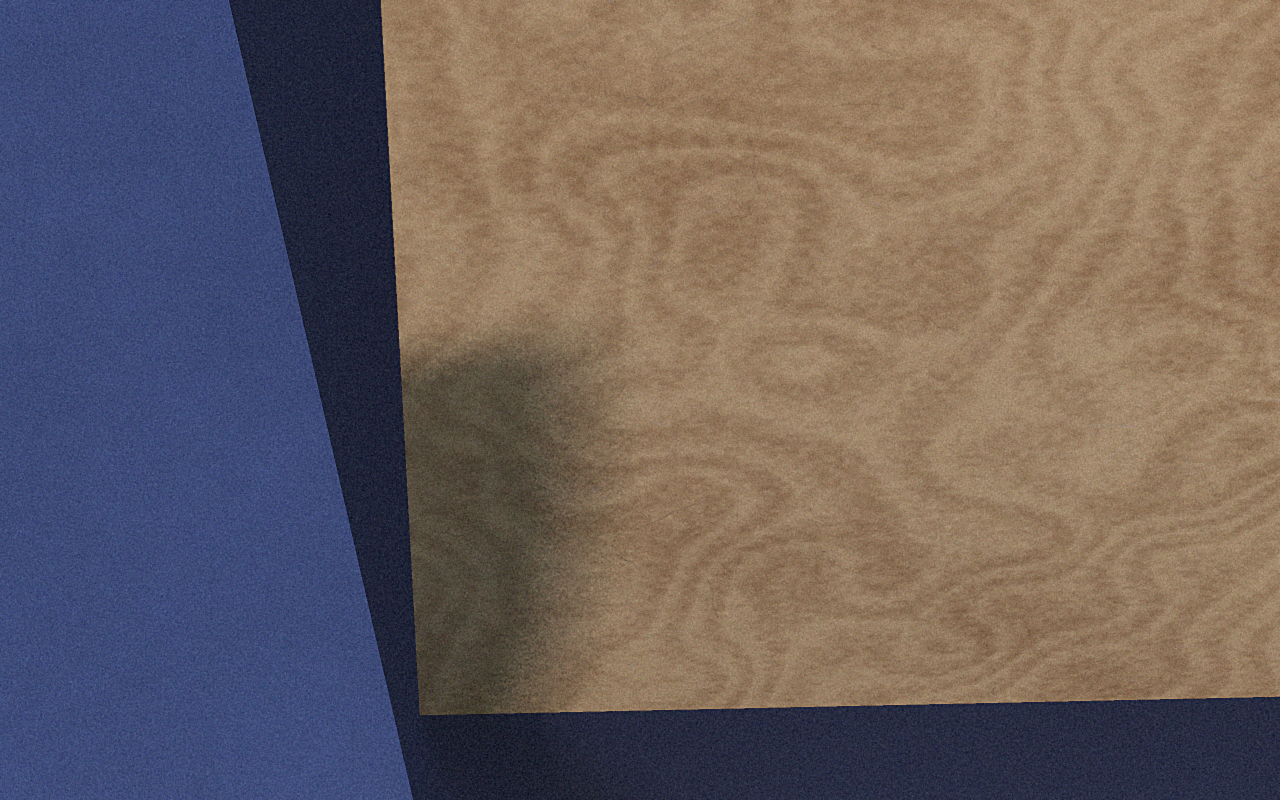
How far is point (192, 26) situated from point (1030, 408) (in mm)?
224

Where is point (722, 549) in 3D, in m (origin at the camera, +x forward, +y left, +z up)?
(0.549, -0.013, -0.024)

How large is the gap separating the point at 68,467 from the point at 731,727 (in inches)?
5.01

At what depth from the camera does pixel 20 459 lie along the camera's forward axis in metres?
0.618

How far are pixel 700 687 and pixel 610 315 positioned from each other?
0.376 feet

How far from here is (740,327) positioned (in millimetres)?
496

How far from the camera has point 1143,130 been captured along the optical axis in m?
0.460

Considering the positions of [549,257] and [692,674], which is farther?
[692,674]

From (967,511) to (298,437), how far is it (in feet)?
0.454

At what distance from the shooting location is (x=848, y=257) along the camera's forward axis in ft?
1.581

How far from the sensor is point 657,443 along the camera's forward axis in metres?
0.521

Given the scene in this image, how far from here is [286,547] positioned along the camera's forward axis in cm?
61.0

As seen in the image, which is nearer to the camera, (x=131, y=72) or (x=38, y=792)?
(x=38, y=792)

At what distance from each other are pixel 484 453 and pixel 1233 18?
0.458ft

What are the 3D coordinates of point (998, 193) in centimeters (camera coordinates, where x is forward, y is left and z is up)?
(47.0, -4.8, 2.8)

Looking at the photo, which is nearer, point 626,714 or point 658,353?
point 658,353

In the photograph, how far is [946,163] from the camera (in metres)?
0.464

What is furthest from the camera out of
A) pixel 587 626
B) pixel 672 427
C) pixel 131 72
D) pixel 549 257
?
pixel 131 72

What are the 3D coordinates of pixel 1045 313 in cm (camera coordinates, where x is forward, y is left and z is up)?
(49.6, -5.8, 1.2)

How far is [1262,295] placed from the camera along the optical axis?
1.621 feet

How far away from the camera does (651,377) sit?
506mm

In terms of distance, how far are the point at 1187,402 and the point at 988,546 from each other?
49 millimetres

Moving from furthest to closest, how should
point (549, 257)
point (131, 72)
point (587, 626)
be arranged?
point (131, 72) → point (587, 626) → point (549, 257)
